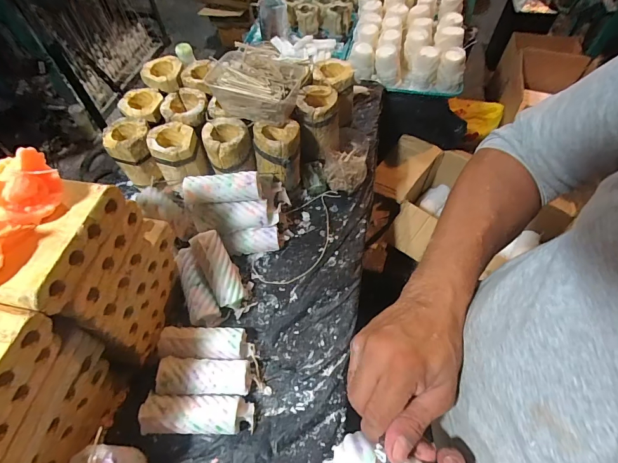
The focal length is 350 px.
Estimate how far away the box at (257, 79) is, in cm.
68.7
